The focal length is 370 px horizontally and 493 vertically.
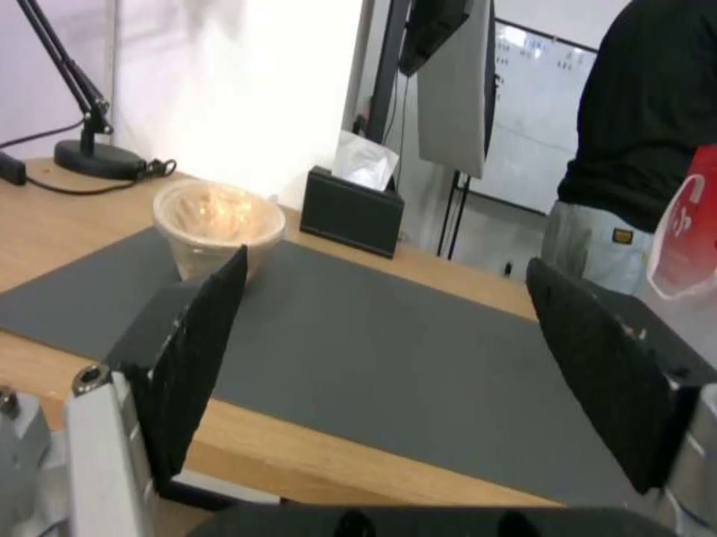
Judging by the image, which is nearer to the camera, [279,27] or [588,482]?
[588,482]

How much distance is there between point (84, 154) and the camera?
2.106 feet

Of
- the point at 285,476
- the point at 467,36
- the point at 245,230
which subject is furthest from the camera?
the point at 467,36

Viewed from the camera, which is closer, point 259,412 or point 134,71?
point 259,412

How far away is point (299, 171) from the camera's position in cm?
84.7

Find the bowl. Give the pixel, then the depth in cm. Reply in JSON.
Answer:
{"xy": [218, 224], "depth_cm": 49.8}

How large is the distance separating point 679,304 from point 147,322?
0.589m

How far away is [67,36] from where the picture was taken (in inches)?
30.48

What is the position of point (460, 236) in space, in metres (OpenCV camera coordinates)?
(0.852, -0.209, 2.949)

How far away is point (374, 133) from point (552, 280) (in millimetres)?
886

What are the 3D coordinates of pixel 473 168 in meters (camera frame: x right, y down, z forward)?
(0.586, -0.381, 1.792)

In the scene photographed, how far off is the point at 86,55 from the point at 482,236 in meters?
2.697

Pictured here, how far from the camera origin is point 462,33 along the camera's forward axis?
1588 millimetres

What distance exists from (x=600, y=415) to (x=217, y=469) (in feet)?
0.798

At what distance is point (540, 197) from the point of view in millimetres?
2639

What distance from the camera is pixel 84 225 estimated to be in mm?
472

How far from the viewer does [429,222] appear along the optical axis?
9.853ft

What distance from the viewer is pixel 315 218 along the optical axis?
710 millimetres
